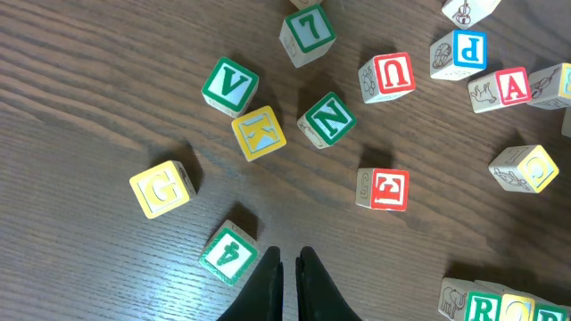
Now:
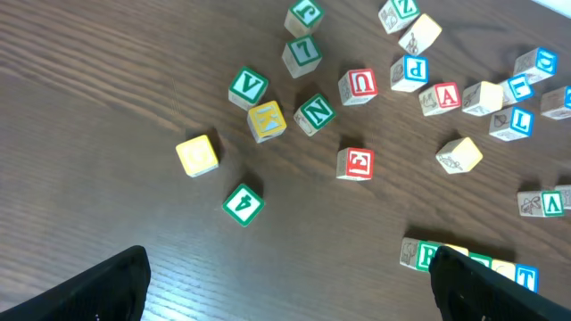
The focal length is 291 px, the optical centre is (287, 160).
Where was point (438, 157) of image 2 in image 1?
[493, 170]
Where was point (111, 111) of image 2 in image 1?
[42, 125]
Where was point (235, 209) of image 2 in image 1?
[217, 263]
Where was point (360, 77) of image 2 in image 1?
[391, 65]
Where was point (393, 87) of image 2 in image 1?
[433, 75]
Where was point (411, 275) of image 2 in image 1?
out of view
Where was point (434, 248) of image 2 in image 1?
[490, 300]
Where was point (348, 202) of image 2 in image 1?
[371, 236]
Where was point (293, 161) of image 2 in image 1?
[297, 184]
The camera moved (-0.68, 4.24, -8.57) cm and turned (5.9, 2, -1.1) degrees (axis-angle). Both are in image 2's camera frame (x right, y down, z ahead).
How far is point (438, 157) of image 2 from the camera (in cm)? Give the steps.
In image 1: (493, 170)
Lens distortion: small
Corrected for the turn = (493, 170) rotated by (-5.9, -2, 1.1) degrees = (479, 203)
Disparity in y = 203 - 157 = 46 px
Pixels from centre = 203 - 160 = 43 px
Depth = (focal length * move down - pixels from centre * move ahead) / disparity = (291 * 4.24 - 43 * (-8.57)) / 46 = (1233.84 - (-368.51)) / 46 = 1602.35 / 46 = 34.8 cm
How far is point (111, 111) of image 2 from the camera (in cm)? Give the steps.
In image 1: (42, 125)
Lens distortion: small
Corrected for the turn = (42, 125) rotated by (-5.9, -2, 1.1) degrees = (27, 150)
Disparity in x = 27 - 111 = -84 px
Pixels from centre = 27 - 287 = -260 px
Depth = (focal length * move right - pixels from centre * move ahead) / disparity = (291 * (-0.68) - (-260) * (-8.57)) / (-84) = (-197.88 - 2228.2) / (-84) = -2426.08 / (-84) = 28.9 cm
